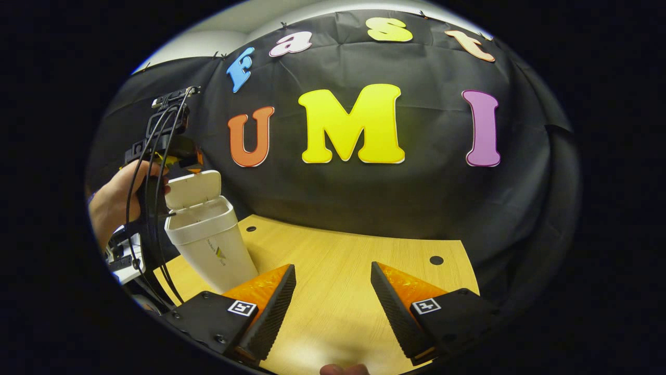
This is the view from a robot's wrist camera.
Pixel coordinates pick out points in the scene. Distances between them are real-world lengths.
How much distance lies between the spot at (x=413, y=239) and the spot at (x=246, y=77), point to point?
~112.6cm.

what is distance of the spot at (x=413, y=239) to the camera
~60.6cm.

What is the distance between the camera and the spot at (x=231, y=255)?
~33.2cm.

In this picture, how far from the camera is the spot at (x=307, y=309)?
~32.6cm.

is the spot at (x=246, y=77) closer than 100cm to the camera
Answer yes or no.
Yes.

